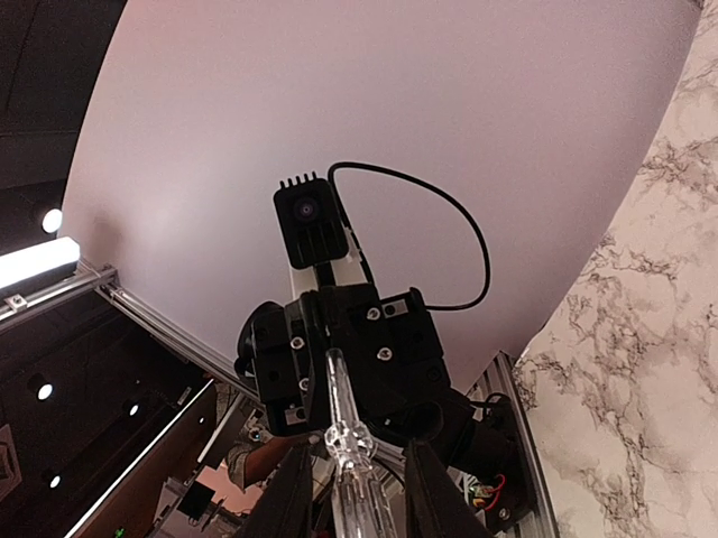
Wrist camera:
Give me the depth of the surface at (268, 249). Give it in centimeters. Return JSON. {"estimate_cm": 63.2}
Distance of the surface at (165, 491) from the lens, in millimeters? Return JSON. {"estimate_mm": 3002}
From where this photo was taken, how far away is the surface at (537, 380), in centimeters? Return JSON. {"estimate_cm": 43.7}
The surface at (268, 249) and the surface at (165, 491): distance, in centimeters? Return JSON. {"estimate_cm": 362.9}
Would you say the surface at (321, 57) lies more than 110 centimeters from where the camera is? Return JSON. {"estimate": false}
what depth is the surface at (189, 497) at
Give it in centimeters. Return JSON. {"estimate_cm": 293.7}
